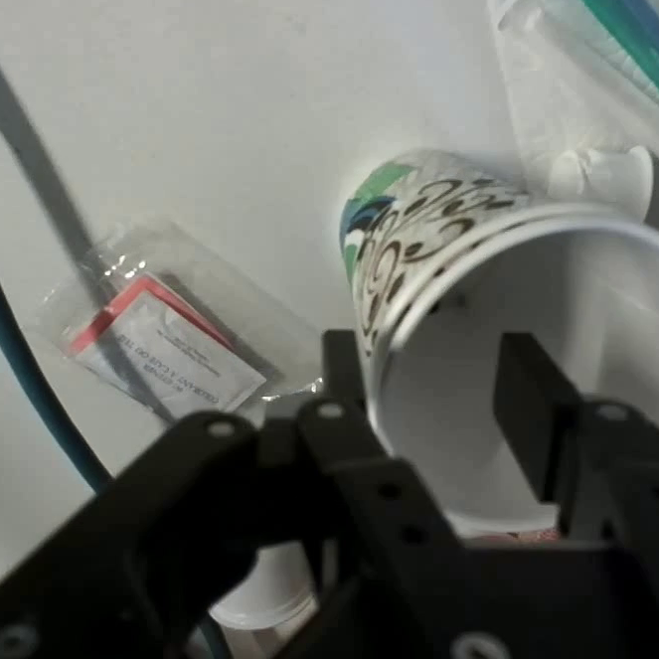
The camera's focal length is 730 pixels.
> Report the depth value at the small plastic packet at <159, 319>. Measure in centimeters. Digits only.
28.2
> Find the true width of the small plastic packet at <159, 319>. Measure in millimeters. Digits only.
69
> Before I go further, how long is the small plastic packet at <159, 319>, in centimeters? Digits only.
9.7
